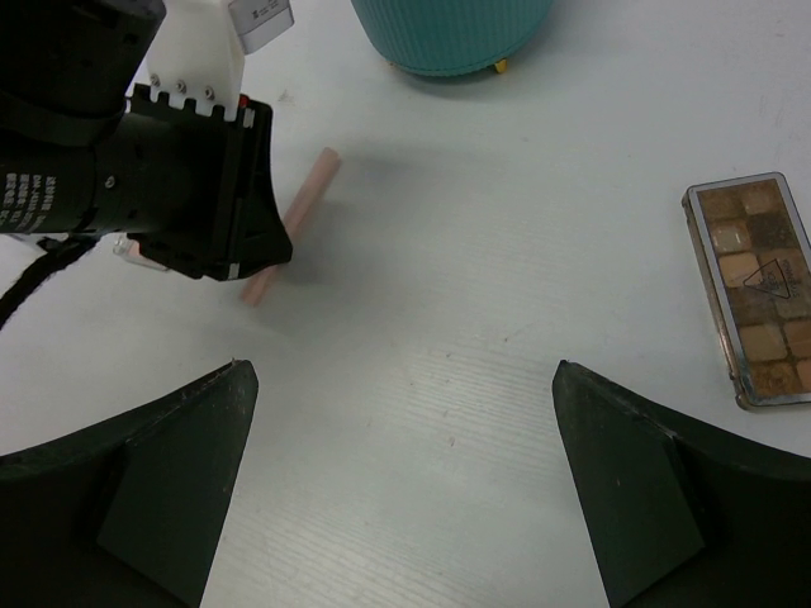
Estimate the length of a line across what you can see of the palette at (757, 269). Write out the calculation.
Real size ≈ 12.9 cm
Edges: (734, 178), (793, 404)
Size in pixels = √((793 − 734)² + (404 − 178)²) = 234 px
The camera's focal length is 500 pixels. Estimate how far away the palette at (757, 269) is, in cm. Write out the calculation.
Depth = focal length × real size ÷ size in pixels = 500 × 12.9 ÷ 234 = 27.6 cm
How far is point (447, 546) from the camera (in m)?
0.271
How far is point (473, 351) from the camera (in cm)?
30.2
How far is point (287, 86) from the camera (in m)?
0.416
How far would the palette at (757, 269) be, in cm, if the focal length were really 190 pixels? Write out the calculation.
Depth = focal length × real size ÷ size in pixels = 190 × 12.9 ÷ 234 = 10.5 cm
